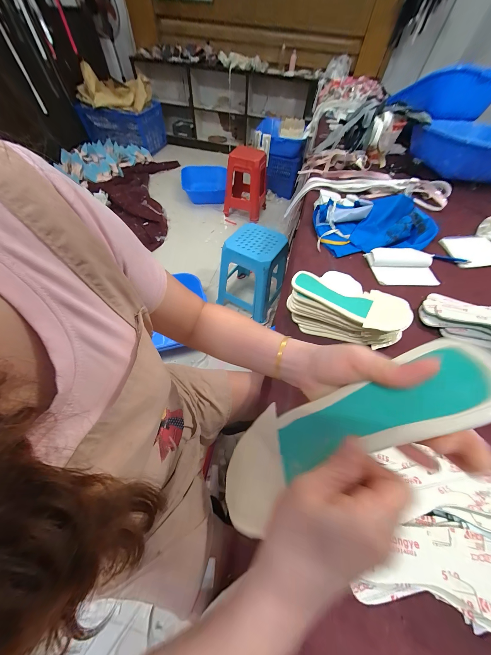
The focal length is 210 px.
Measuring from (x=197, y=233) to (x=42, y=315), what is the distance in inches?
79.48

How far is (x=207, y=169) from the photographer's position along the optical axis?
7.368ft

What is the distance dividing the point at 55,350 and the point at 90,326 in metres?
0.029

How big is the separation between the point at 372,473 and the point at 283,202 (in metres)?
2.494

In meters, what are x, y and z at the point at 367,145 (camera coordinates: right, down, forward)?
(0.682, -1.016, 1.154)

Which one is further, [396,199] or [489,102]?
[489,102]

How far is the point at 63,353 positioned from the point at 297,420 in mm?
213

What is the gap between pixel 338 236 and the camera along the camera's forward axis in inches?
30.08

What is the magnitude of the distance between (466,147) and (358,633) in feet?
5.440

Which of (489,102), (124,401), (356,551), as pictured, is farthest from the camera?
(489,102)

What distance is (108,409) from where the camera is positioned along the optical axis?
16.2cm

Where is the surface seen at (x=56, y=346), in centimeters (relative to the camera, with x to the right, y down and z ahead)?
(-13.6, 1.4, 14.8)

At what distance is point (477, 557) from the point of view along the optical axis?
0.274 m

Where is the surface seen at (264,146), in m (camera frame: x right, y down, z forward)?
(0.172, -1.646, 1.881)

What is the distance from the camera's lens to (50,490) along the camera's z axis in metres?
0.127

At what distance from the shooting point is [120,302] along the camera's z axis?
19.3 cm

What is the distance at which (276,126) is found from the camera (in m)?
2.022

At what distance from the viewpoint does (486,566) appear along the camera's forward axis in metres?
0.270

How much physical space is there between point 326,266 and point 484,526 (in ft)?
2.036

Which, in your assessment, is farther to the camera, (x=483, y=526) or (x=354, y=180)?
(x=354, y=180)

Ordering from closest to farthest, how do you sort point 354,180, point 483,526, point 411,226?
1. point 483,526
2. point 411,226
3. point 354,180

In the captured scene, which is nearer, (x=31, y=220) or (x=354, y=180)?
(x=31, y=220)

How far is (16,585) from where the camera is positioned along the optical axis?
10.0 cm
